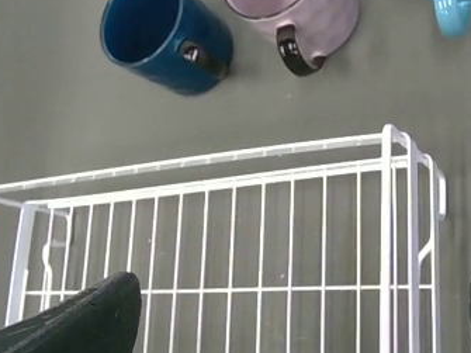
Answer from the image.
Left/right direction to push the navy mug to the dish rack located at column 284, row 260: right.
Sliding the dish rack located at column 284, row 260 over to the navy mug would move it in the image in this vertical direction: up.
